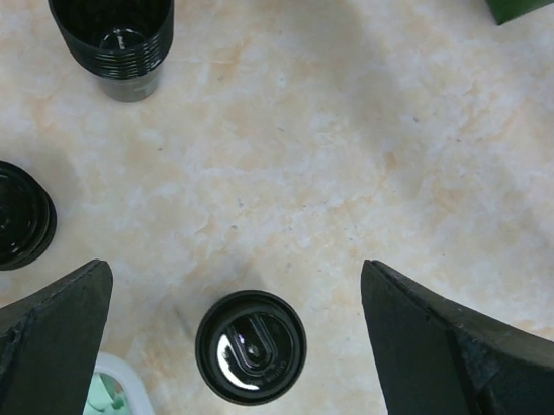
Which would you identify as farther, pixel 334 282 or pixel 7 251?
pixel 334 282

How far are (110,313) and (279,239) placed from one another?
183mm

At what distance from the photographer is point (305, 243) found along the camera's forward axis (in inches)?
18.20

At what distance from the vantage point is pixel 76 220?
0.409 meters

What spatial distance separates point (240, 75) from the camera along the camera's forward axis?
0.469 m

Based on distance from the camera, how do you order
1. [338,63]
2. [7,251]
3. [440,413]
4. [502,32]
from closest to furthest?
[440,413]
[7,251]
[338,63]
[502,32]

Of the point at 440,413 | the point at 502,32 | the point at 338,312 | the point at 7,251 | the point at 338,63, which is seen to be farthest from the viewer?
the point at 502,32

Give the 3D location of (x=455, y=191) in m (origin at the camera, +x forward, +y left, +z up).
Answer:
(0.512, -0.199, 0.018)

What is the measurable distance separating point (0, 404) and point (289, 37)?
1.558 ft

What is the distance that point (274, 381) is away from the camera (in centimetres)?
33.3

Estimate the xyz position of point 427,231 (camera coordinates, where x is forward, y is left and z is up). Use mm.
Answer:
(497, -163, -27)

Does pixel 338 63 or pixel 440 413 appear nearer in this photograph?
pixel 440 413

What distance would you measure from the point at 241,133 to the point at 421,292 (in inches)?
14.42

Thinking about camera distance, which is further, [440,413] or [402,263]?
[402,263]

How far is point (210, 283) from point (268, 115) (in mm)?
187

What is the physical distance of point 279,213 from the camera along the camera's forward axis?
46.0 centimetres

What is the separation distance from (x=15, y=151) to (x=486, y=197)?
508 mm

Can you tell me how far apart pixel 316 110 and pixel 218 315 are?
25.8 cm

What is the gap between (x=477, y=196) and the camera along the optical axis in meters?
0.518

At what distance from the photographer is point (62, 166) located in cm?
41.3

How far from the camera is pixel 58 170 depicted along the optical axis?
411 mm

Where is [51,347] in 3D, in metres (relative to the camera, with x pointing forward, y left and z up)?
(0.096, 0.053, -0.033)

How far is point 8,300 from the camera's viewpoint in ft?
1.264
